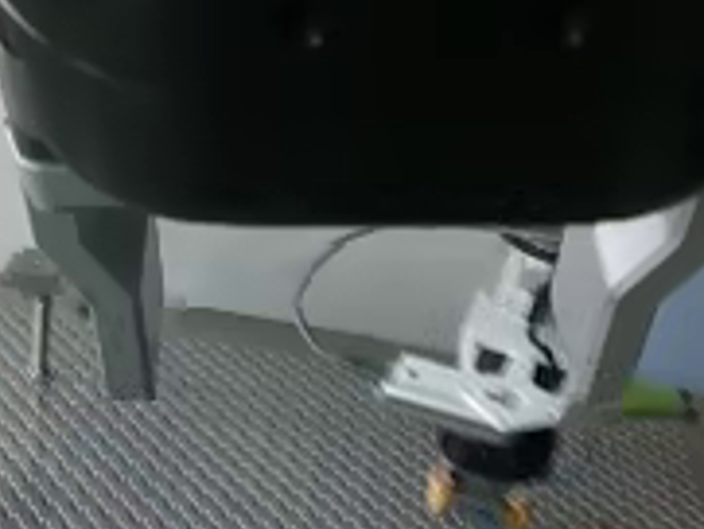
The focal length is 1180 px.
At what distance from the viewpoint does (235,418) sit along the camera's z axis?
0.902m

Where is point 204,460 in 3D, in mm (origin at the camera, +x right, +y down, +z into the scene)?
(-107, 143, 847)

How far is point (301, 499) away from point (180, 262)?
2.423 ft

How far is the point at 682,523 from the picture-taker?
87.5 centimetres

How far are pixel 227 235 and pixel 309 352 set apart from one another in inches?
20.11

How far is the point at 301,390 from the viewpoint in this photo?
3.122ft

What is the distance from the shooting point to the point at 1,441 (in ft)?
2.719

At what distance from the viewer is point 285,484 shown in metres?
0.838

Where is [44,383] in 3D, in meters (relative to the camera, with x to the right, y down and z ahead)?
(-0.239, 0.092, 0.903)

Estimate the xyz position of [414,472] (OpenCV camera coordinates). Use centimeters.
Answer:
(4.6, 15.5, 87.7)

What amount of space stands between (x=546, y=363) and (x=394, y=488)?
224mm

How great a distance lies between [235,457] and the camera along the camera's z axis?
2.810ft

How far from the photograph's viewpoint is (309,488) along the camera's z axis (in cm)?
83.9

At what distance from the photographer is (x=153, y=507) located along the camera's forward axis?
789mm

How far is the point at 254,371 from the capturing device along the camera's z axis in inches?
38.16
